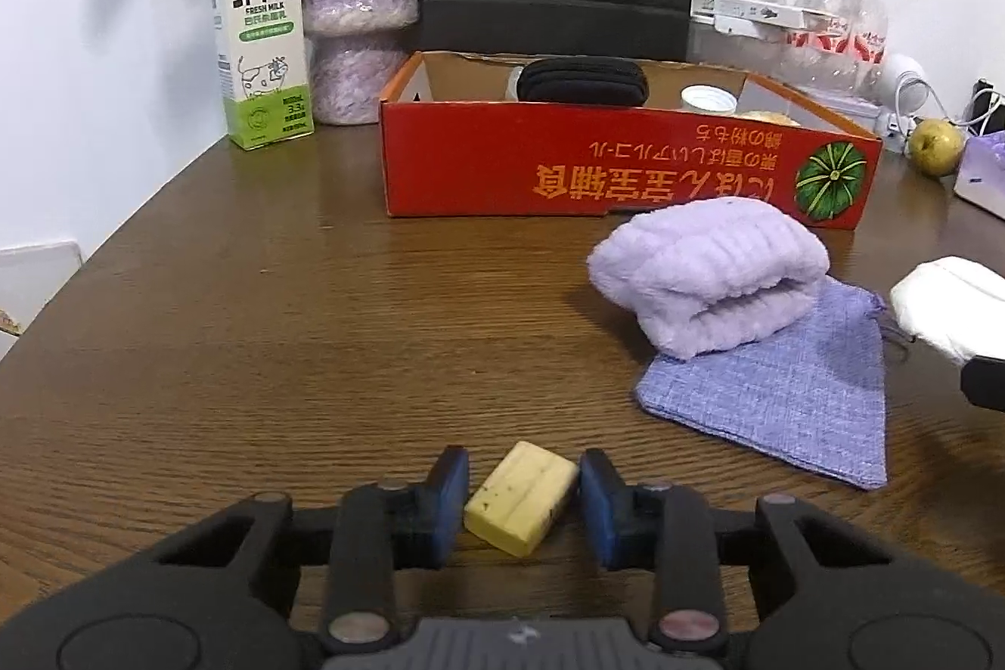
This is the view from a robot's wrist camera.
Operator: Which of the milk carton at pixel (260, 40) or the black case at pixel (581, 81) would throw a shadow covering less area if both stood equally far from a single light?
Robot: the black case
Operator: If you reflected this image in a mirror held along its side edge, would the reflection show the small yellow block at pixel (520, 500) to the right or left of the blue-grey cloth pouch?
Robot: right
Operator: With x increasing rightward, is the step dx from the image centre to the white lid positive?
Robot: yes
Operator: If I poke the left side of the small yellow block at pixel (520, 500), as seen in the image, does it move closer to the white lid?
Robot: yes
